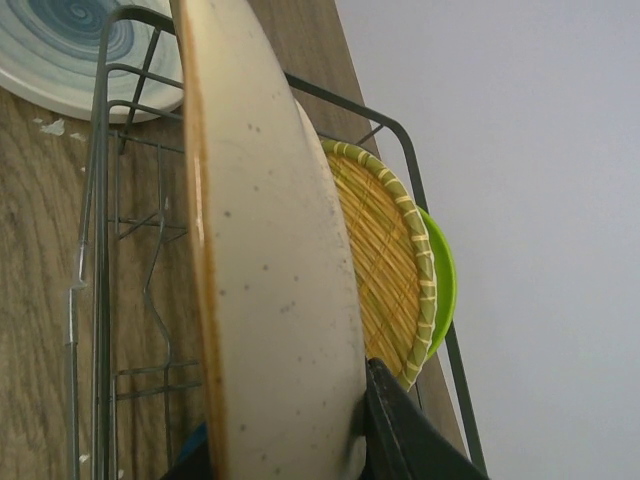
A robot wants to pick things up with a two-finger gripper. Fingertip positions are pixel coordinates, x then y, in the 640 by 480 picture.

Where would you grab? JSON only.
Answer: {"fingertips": [[75, 262], [91, 198]]}

